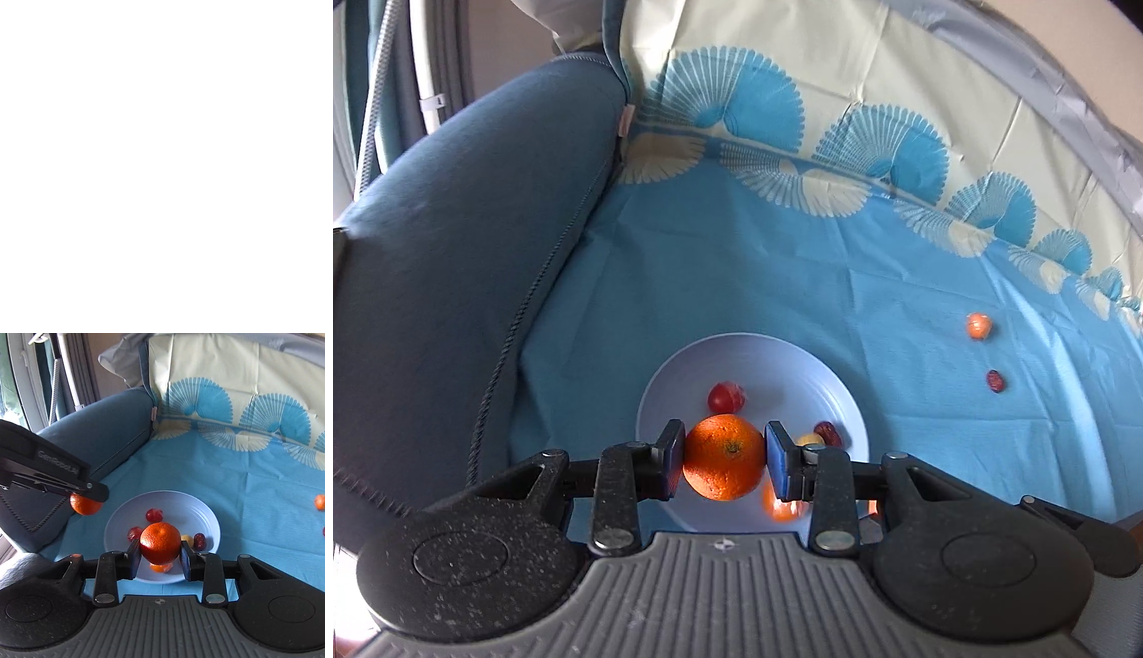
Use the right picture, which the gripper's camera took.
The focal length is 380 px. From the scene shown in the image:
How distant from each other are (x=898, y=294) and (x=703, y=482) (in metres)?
0.43

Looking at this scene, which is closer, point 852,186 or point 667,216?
point 667,216

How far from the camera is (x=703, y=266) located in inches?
16.68

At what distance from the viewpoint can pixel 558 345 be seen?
1.052 feet

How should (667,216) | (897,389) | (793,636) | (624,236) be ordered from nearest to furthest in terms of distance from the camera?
(793,636) < (897,389) < (624,236) < (667,216)

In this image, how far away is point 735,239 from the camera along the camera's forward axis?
465 millimetres

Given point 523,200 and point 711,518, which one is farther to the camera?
point 523,200

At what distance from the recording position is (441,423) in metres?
0.18

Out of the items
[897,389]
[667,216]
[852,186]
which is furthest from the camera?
[852,186]

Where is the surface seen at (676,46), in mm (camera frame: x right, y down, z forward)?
(-76, -439, 440)

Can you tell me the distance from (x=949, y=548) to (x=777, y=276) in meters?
0.41

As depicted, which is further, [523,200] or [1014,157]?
[1014,157]

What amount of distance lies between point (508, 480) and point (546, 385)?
0.770 feet

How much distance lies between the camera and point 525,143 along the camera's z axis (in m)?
0.29

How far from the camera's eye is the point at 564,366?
30.9cm

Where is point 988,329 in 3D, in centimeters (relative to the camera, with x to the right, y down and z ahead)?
(36.4, -1.2, 43.4)

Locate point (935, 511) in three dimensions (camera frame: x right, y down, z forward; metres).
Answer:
(0.043, 0.035, 0.062)

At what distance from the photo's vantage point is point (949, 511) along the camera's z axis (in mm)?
61

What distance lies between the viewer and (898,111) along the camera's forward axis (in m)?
0.50

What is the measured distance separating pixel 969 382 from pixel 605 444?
42.0 cm

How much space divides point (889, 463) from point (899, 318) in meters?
0.40

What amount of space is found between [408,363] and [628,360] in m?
0.20

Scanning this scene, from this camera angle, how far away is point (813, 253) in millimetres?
480
